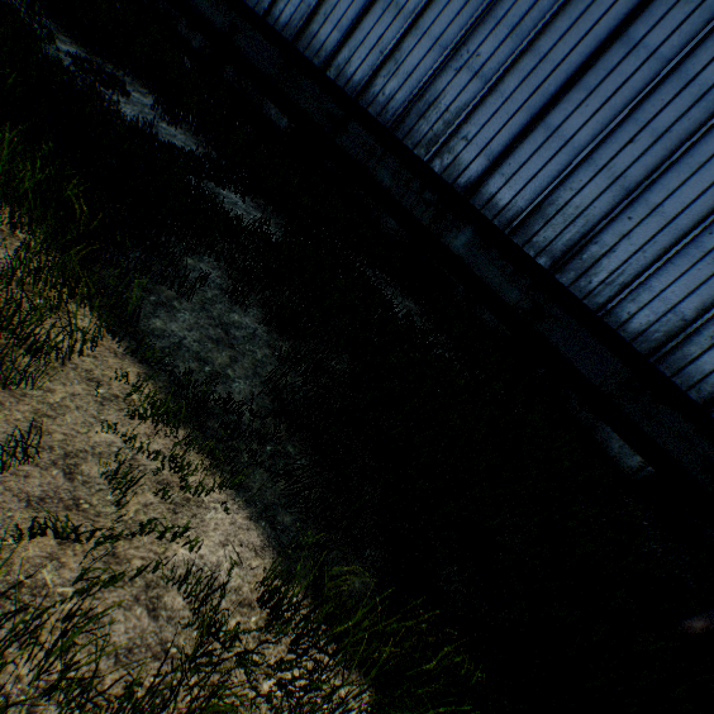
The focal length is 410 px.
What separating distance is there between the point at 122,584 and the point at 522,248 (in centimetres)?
997

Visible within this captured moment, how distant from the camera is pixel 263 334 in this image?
4908 millimetres

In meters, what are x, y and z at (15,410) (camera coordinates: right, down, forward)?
(-2.23, 0.36, 2.62)

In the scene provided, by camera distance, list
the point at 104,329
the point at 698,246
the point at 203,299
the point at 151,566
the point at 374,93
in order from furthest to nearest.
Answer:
the point at 374,93
the point at 698,246
the point at 203,299
the point at 104,329
the point at 151,566

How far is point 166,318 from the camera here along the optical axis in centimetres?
410

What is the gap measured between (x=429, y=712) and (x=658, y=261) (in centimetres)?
979

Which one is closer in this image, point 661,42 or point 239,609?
point 239,609

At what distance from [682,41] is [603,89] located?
1586 millimetres

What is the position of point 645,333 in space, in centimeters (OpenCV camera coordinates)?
(636, -49, 904)

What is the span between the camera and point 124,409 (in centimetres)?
309

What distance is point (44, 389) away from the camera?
112 inches

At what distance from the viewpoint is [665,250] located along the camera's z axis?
29.4 feet

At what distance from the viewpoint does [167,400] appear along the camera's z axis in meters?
3.16

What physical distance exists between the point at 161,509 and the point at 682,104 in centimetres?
1213

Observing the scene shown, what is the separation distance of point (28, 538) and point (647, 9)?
13.7m

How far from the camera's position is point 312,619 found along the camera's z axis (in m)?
2.65

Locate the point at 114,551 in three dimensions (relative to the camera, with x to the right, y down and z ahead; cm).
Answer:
(-146, 117, 236)

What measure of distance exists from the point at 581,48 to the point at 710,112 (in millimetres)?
3095

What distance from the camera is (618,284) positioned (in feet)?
30.4

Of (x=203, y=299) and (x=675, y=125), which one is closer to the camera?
(x=203, y=299)

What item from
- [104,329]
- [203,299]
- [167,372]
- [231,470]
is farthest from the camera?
[203,299]

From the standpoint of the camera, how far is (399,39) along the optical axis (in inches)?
440
